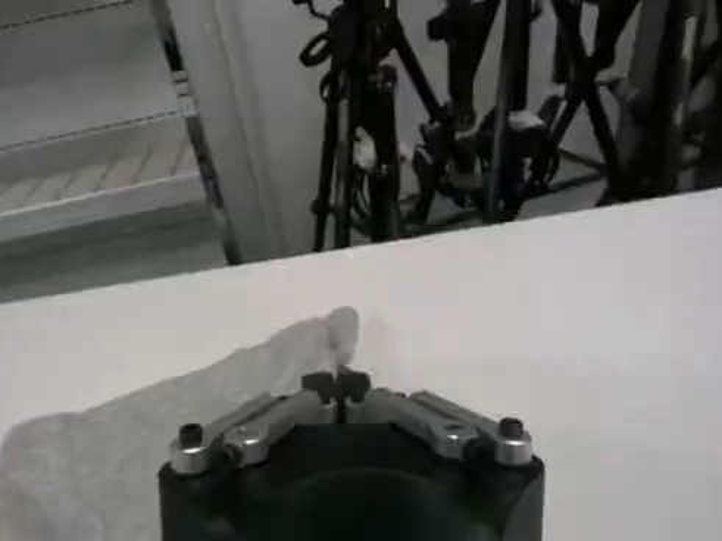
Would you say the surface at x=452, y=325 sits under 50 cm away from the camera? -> Yes
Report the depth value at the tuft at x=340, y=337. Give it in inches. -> About 9.8 in.
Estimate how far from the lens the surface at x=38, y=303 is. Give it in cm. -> Somewhere near 32.5 cm.
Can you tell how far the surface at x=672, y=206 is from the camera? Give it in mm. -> The surface at x=672, y=206 sits about 324 mm away.
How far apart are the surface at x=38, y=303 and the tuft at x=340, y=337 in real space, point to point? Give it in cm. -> About 22.9 cm, straight-line.
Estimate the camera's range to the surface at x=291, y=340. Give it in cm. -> I'd estimate 25.5 cm.
